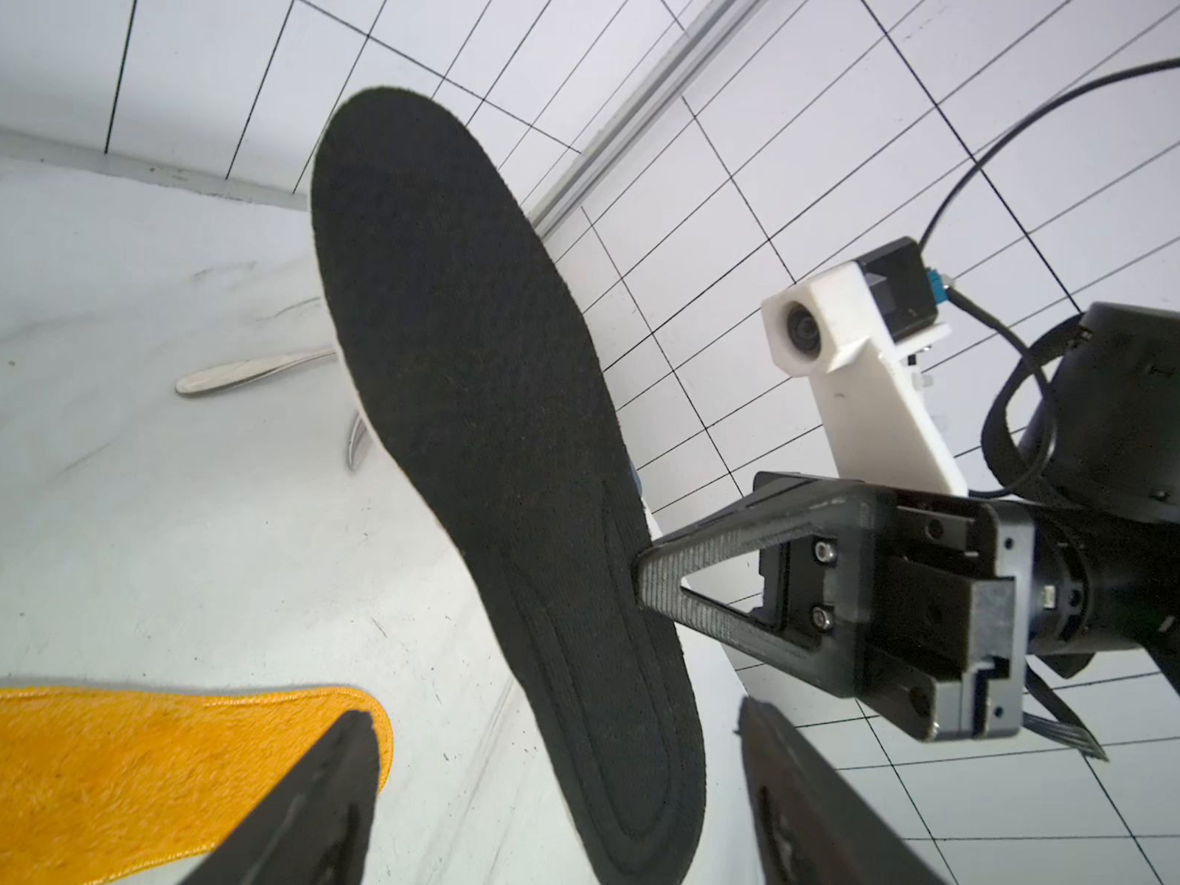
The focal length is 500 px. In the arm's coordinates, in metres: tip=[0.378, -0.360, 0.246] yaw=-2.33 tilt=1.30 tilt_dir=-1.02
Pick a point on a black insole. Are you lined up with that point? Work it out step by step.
Black insole: at (501, 460)
Going straight down, the gripper lands at: (195, 831)
Error right in the image ~ -0.017 m (measured parallel to the ground, though from here the point appears right of the landing spot)
Error up in the image ~ 0.050 m
Image right, in the arm's axes = (cos(yaw), sin(yaw)) = (cos(-2.33), sin(-2.33)) = (-0.688, -0.725)
Image up, in the arm's axes = (-sin(yaw), cos(yaw)) = (0.725, -0.688)
Move = error right * image right + error up * image up = -0.017 * (-0.688, -0.725) + 0.050 * (0.725, -0.688) = (0.048, -0.022) m
Goal = tip + move = (0.378, -0.360) + (0.048, -0.022) = (0.426, -0.382) m
Distance to move = sqrt(0.048**2 + (-0.022)**2) = 0.053 m
Lined up (within 0.02 m)? 0.053 >= 0.02, so no
